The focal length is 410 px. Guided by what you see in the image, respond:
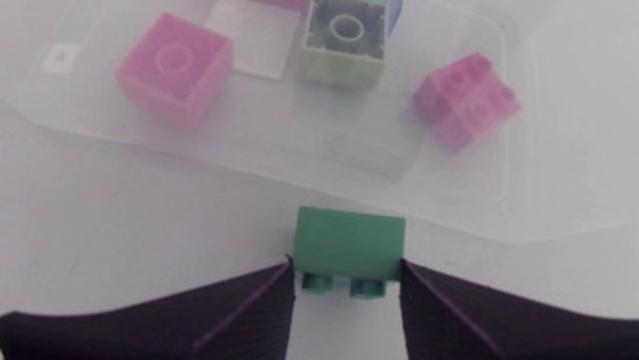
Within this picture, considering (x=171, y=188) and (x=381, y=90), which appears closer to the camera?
(x=171, y=188)

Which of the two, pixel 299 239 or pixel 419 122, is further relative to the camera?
pixel 419 122

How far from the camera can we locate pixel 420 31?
7.25 inches

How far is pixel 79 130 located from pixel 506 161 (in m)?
0.184

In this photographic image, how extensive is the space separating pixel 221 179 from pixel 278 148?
0.081 ft

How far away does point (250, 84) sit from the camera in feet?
0.524

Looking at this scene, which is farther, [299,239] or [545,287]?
[545,287]

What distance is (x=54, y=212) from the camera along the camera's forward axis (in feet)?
0.433

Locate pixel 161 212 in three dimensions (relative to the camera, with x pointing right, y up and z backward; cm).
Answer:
(-5.8, -1.2, -13.9)

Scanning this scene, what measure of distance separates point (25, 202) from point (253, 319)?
0.123m

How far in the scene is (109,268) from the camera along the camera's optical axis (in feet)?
0.426

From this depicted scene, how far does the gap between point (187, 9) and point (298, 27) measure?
0.052 metres

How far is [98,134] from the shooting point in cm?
14.4

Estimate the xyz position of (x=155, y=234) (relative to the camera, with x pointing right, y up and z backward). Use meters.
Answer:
(-0.059, -0.020, -0.137)

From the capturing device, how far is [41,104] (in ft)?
0.472

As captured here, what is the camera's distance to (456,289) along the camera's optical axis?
0.073m

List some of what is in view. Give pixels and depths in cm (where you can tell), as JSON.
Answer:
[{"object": "clear container", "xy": [609, 81]}, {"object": "green brick", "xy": [347, 245], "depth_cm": 11.3}]

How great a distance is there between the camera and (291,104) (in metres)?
0.160
